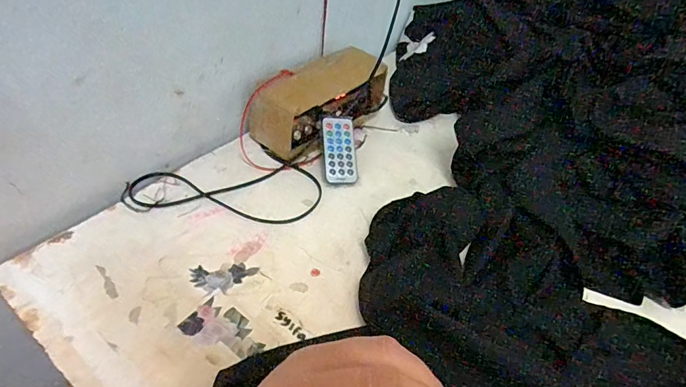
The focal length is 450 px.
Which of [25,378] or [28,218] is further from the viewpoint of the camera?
[25,378]

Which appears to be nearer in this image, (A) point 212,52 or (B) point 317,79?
(A) point 212,52

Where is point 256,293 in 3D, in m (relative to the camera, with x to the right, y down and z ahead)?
(-0.082, 0.094, 0.419)

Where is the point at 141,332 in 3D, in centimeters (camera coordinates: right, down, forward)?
(-17.2, 11.9, 37.9)

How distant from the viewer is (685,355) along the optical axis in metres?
0.415

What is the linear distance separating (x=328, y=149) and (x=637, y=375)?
38.6cm

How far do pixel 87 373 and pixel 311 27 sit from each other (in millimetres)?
458

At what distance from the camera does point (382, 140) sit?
0.605 meters

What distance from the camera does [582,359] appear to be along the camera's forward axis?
16.84 inches

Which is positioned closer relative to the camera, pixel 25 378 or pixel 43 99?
pixel 43 99

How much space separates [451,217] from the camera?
0.486 meters

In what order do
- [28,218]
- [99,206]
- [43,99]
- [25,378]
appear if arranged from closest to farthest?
[43,99] → [28,218] → [99,206] → [25,378]

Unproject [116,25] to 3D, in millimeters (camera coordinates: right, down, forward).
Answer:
(-203, -150, 397)

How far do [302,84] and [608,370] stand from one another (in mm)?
442

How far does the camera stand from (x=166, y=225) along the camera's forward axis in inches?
17.90

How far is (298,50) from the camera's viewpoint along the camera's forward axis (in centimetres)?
58.7

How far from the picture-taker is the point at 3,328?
0.465 metres

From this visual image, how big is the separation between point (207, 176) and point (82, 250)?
14.8cm

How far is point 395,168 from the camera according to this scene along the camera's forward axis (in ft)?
1.861

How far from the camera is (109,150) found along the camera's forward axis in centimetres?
44.9

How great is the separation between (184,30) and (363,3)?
29.4 centimetres

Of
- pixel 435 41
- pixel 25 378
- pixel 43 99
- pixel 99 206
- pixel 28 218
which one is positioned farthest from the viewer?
pixel 435 41

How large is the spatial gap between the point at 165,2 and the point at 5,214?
24.3cm
